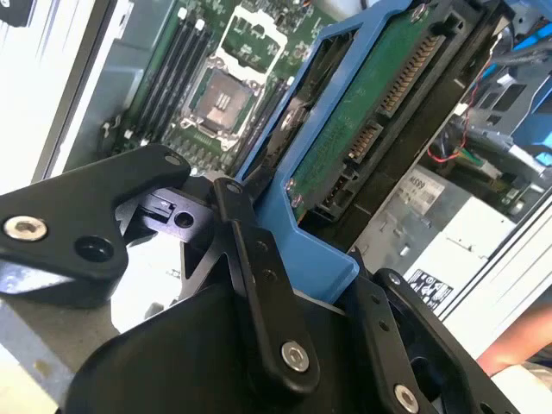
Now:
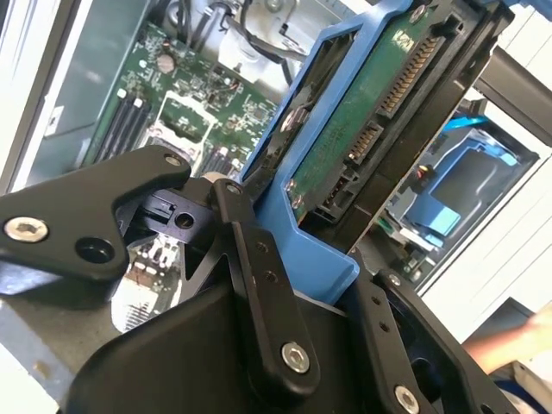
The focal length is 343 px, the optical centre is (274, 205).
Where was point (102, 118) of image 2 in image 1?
[157, 46]
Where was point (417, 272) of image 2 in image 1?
[519, 204]
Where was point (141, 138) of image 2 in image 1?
[198, 70]
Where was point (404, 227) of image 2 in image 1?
[514, 144]
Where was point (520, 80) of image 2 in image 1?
out of view
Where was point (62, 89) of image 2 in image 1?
out of view
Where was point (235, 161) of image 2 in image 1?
hidden
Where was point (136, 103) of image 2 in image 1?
[198, 26]
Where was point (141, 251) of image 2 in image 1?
hidden
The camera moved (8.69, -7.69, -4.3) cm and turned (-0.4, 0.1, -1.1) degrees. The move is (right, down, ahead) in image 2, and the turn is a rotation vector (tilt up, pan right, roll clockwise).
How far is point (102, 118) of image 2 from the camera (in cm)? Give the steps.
Same point in image 1: (157, 46)
Lens distortion: small
With the camera's turn undone = (157, 46) rotated by (0.4, -0.1, 1.1) degrees = (159, 41)
Shift in y = 41 − 118 = -77 px
Pixels from centre = 41 − 205 = -164 px
Depth = (focal length × move down − pixels from centre × move ahead) / shift = (343 × (-7.69) − (-164) × (-4.3)) / (-77) = (-2637.67 − 705.2) / (-77) = -3342.87 / (-77) = 43.4 cm
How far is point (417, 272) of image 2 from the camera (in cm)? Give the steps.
Same point in image 1: (519, 204)
Lens distortion: small
With the camera's turn undone = (519, 204) rotated by (0.4, -0.1, 1.1) degrees = (518, 206)
Shift in x = 518 − 417 = 101 px
Pixels from centre = 518 − 274 = 244 px
Depth = (focal length × move right − pixels from centre × move ahead) / shift = (343 × 8.69 − 244 × (-4.3)) / 101 = (2980.67 − (-1049.2)) / 101 = 4029.87 / 101 = 39.9 cm
